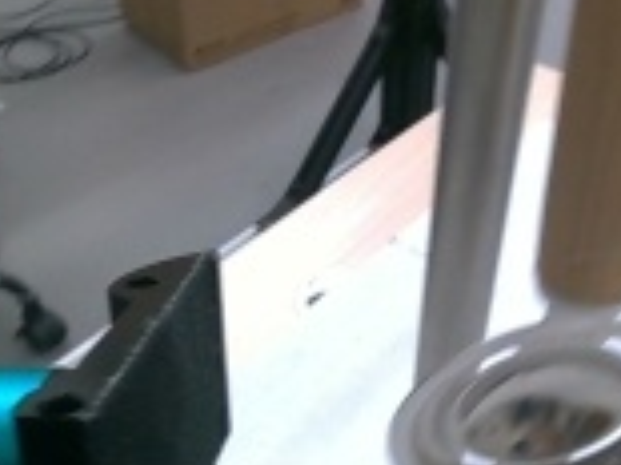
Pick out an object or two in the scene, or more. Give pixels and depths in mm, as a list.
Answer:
- pole (478, 154): 207 mm

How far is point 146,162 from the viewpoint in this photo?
5.575 feet

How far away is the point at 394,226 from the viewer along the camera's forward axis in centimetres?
61.8

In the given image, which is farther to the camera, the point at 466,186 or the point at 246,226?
the point at 246,226

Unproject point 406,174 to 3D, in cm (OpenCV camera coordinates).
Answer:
(7.6, -4.4, 66.8)

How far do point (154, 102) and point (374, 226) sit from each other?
4.335 feet

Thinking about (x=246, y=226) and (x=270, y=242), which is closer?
(x=270, y=242)

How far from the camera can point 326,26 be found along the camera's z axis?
213.6 centimetres

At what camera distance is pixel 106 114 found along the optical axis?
182.2cm

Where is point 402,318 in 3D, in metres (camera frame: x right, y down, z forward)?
(0.058, 0.054, 0.536)

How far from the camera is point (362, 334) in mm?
523

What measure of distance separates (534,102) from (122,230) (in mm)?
957

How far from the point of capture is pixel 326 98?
188.5cm

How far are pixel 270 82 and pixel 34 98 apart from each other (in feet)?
1.60

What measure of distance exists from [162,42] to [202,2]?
163 mm

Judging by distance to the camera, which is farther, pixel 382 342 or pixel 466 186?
pixel 382 342

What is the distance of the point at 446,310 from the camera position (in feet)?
0.79

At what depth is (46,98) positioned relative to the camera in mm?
1873
